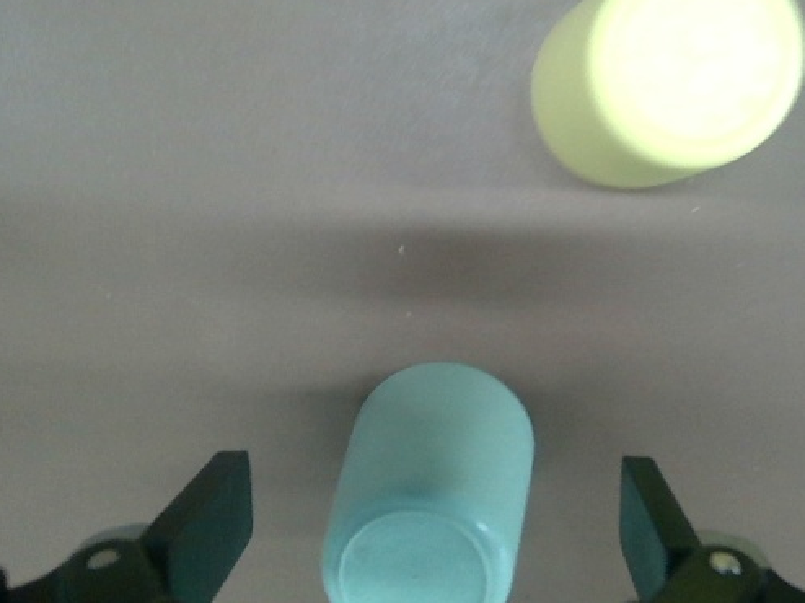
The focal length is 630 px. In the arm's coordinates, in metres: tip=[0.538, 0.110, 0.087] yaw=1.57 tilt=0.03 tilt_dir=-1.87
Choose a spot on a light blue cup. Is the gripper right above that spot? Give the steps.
Light blue cup: at (434, 484)
Going straight down, the gripper lands at: (459, 378)
Offset right in the image ≈ -0.003 m
Offset up in the image ≈ -0.011 m
Image right, in the arm's axes = (cos(yaw), sin(yaw)) = (cos(1.57), sin(1.57)) = (0.001, 1.000)
Image up, in the arm's axes = (-sin(yaw), cos(yaw)) = (-1.000, 0.001)
Move = offset right * image right + offset up * image up = -0.003 * (0.001, 1.000) + (-0.011) * (-1.000, 0.001) = (0.011, -0.003) m
Goal = tip + move = (0.538, 0.110) + (0.011, -0.003) = (0.549, 0.107) m
Length of the move = sqrt(0.011^2 + (-0.003)^2) = 0.011 m
Lined up (within 0.02 m)? 0.011 < 0.02, so yes
